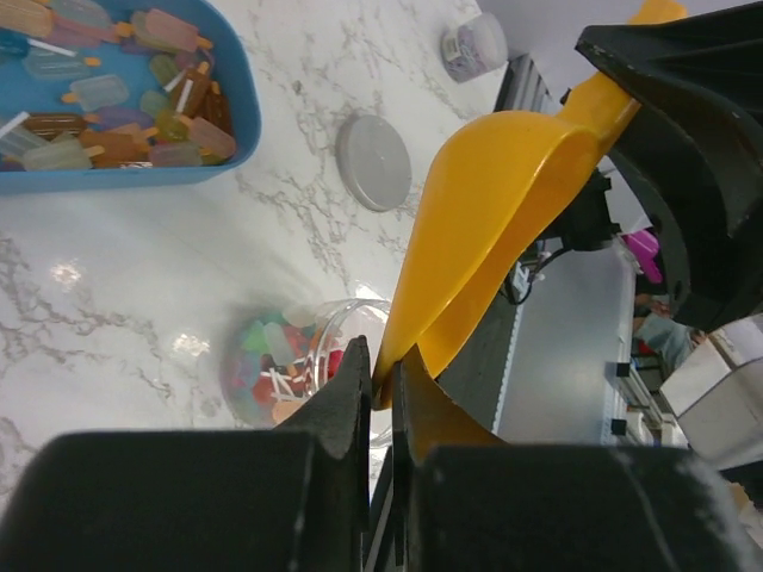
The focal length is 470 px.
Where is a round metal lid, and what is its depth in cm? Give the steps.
Location: (372, 154)
Endpoints: (358, 116), (389, 208)
Apparent size = √((389 - 358)² + (208 - 116)²) = 97 px
Physical size ≈ 8.3 cm
Distance from the camera = focal length · physical size / apparent size = 470 · 8.3 / 97 = 40.2 cm
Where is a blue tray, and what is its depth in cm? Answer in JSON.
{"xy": [22, 94], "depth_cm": 22.5}
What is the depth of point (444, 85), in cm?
52.9
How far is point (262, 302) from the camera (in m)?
0.324
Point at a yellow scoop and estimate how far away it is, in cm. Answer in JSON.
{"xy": [513, 169], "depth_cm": 12.2}
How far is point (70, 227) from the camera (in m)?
0.240
